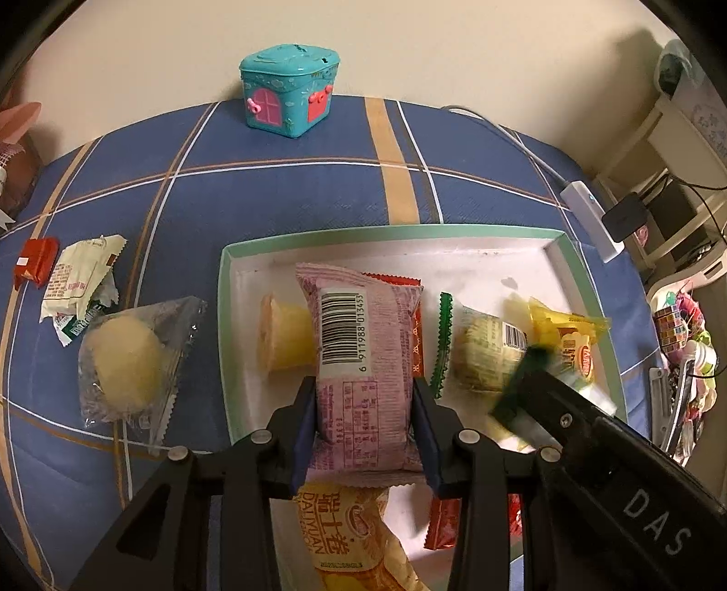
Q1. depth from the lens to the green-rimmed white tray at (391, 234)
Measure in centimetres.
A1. approximately 18.2 cm

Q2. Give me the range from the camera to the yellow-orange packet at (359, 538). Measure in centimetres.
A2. approximately 8.7 cm

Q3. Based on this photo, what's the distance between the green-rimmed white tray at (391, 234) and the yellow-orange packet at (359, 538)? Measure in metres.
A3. approximately 0.174 m

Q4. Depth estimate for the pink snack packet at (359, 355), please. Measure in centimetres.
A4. approximately 10.5 cm

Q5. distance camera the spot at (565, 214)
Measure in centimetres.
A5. approximately 28.5 cm

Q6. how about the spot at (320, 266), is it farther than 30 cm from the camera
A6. no

